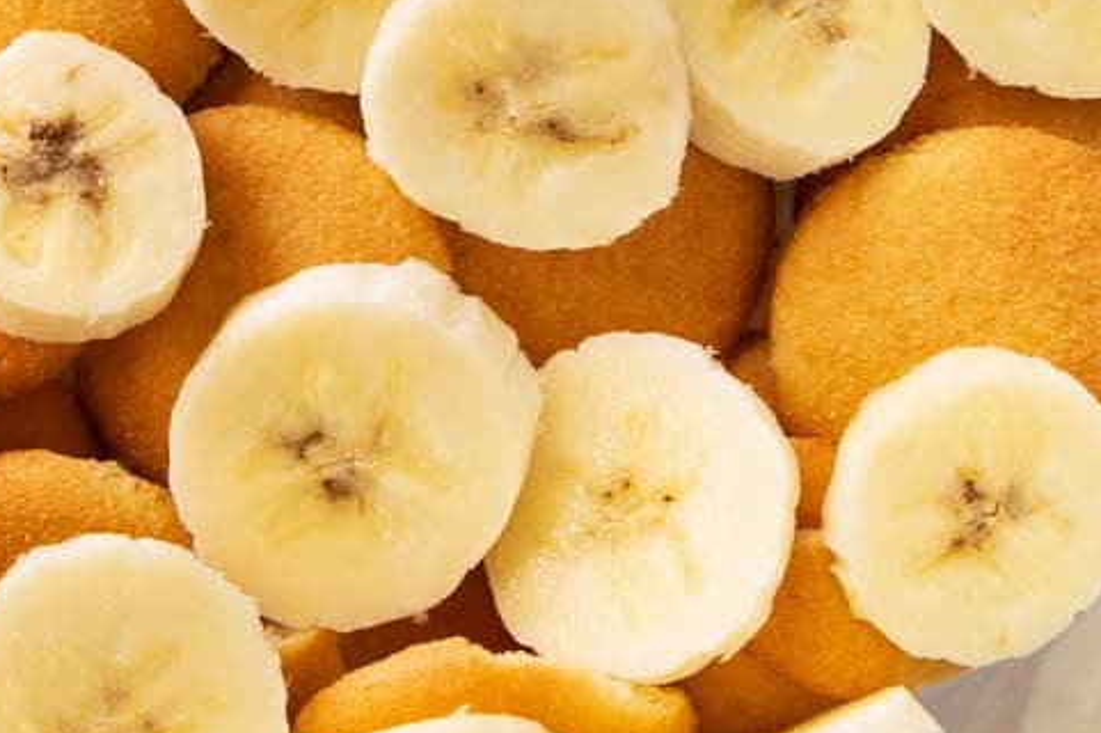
Q: Compared to 0.06 m, is the banana slice located at (353,443) wider? Answer in JSON.
A: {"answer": false}
Q: Checking: how far is the golden brown cookie located at (976,276) from my camera right now? Answer in m. Answer in JSON.
A: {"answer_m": 0.379}
